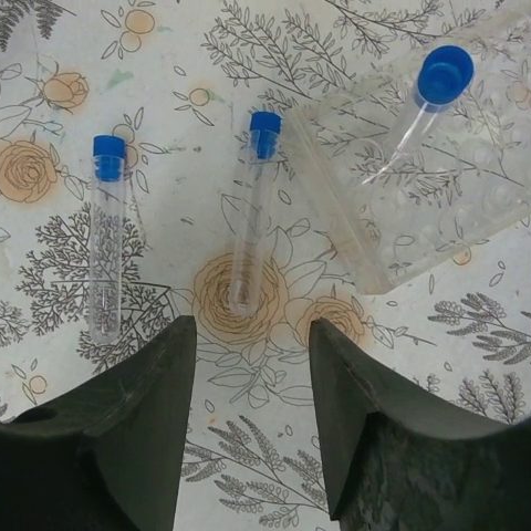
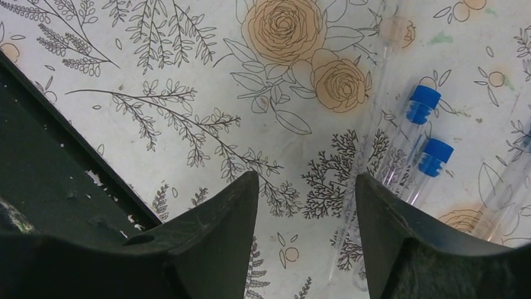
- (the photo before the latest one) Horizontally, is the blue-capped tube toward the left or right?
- Left.
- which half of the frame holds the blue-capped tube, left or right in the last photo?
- Right.
